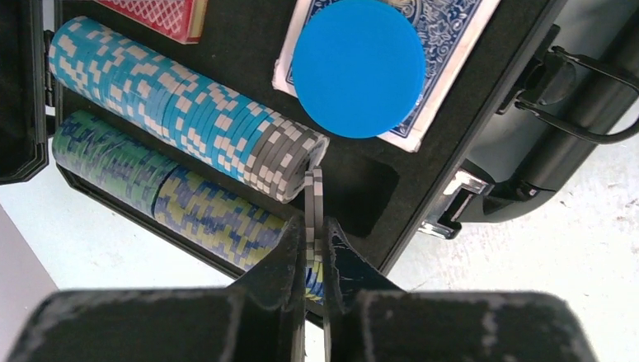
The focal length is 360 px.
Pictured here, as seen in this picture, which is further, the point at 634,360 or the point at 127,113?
the point at 634,360

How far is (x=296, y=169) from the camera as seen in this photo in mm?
154

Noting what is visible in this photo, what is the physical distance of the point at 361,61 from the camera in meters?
0.128

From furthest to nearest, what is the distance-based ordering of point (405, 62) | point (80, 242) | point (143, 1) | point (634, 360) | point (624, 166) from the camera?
point (80, 242) > point (634, 360) > point (624, 166) > point (143, 1) > point (405, 62)

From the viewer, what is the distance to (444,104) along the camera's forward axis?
0.449ft

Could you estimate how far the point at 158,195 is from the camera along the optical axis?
0.185 meters

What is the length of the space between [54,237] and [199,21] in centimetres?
31.2

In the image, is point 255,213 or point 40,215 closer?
point 255,213

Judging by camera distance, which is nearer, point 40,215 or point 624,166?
point 624,166

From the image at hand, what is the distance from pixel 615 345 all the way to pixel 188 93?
278 millimetres

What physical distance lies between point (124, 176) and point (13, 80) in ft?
0.274

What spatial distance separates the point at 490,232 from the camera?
0.206 meters

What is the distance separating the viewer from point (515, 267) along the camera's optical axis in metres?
0.210

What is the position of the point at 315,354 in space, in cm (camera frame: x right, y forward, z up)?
(-0.1, 8.6, -4.2)

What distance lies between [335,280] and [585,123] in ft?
0.456

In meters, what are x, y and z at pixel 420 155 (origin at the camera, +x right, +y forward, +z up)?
(0.042, 0.148, 0.011)

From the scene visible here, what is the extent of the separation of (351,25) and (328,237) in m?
0.074

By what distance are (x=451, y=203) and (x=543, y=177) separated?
0.049m

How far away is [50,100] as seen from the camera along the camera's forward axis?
19.9 cm

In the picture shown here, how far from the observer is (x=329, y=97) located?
13.7 centimetres

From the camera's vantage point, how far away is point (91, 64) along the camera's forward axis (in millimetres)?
163

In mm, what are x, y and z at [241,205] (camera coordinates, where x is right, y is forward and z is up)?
(-41, 184, -13)

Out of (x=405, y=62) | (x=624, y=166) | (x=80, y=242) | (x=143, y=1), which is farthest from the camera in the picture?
(x=80, y=242)
